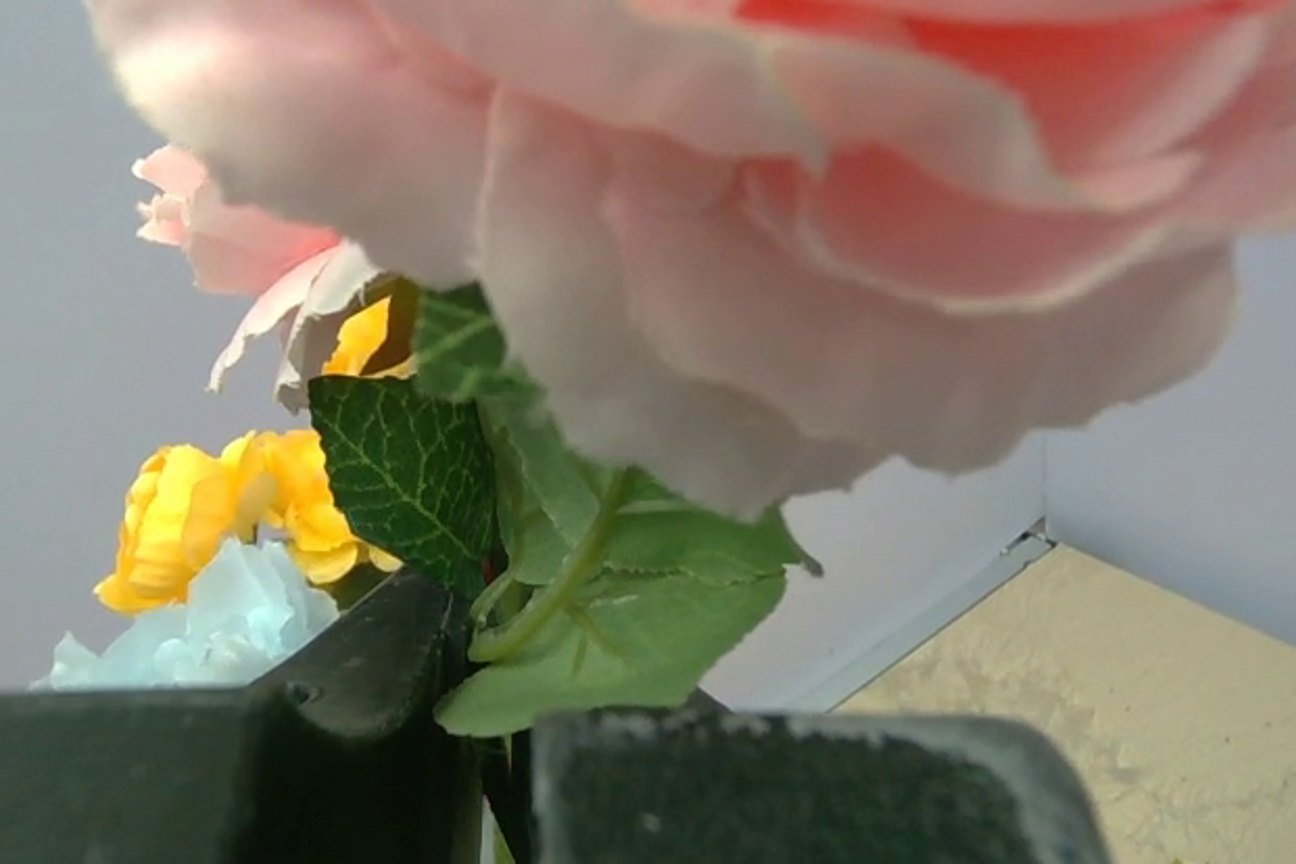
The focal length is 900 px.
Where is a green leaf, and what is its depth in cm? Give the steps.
Position in the image: (403, 445)
Edge pixels: (330, 486), (493, 486)
Size in pixels = 493 − 330 = 163 px
Physical size ≈ 1.8 cm
Depth = focal length × physical size ÷ size in pixels = 900 × 1.8 ÷ 163 = 9.9 cm
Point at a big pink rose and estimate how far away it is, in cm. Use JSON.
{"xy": [840, 132], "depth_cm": 5.3}
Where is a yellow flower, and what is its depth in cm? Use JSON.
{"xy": [201, 497], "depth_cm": 24.2}
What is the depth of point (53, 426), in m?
0.41
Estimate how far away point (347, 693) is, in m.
0.07
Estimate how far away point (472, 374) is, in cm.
7.3
